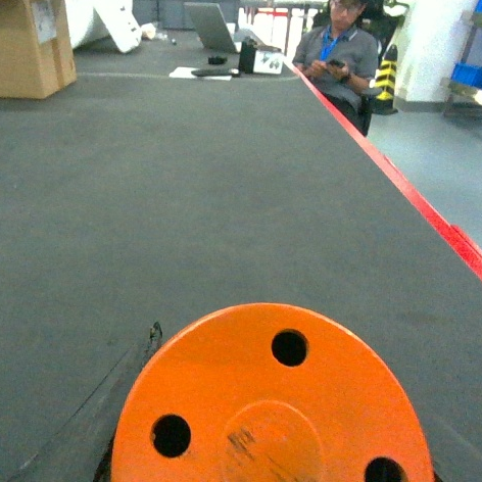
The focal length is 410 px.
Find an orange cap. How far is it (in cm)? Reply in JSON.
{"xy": [273, 405], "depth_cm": 6.7}
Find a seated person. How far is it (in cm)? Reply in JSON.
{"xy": [336, 48], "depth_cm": 231.3}
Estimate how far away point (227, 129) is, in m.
0.94
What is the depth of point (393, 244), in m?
0.54
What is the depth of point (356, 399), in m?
0.07
